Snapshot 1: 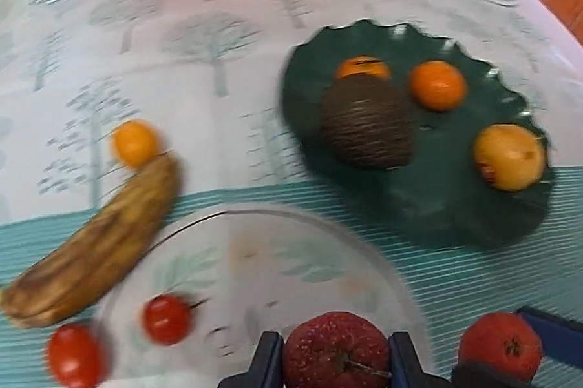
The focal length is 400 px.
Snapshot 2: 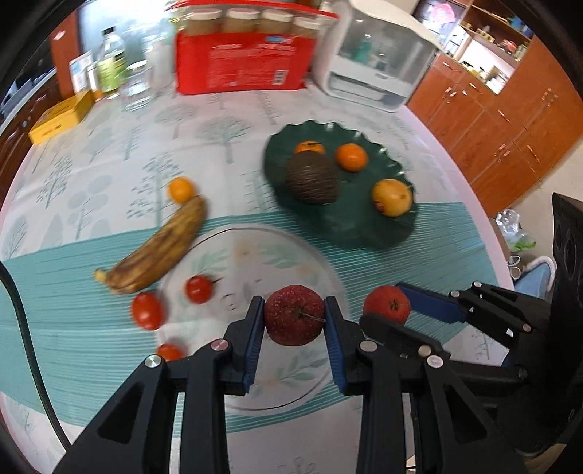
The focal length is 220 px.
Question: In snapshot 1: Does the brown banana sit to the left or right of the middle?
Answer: left

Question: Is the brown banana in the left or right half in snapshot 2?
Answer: left

